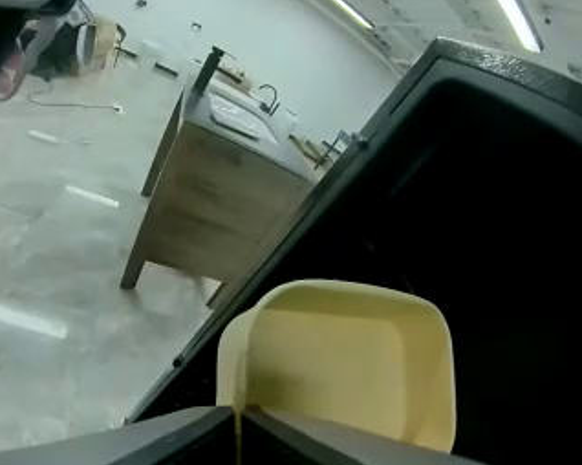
Operator: The spot at pixel [145, 357] closer than the spot at pixel [264, 125]?
Robot: Yes.
Operator: I'd like the distance from the camera to the spot at pixel [255, 284]. Reply in plain English.
Robot: I'd estimate 0.29 metres.
Operator: Measure the straight-line distance from the spot at pixel [264, 125] to the spot at pixel [125, 237]. Reply in plain English.
Robot: About 0.86 metres.
Operator: Could you check if the spot at pixel [125, 237] is closer to the camera than 2 metres?
Robot: Yes.
Operator: I want to know how far the spot at pixel [125, 64] is from the camera. Reply in plain English.
Robot: Roughly 3.89 metres from the viewpoint.
Operator: Report the point-to-point distance between the spot at pixel [59, 92] and the spot at pixel [255, 284]. Reply in plain English.
Robot: About 3.00 metres.
Operator: At what distance from the camera does the spot at pixel [59, 92] appear? Reply in plain English.
Robot: It's roughly 1.95 metres from the lens.
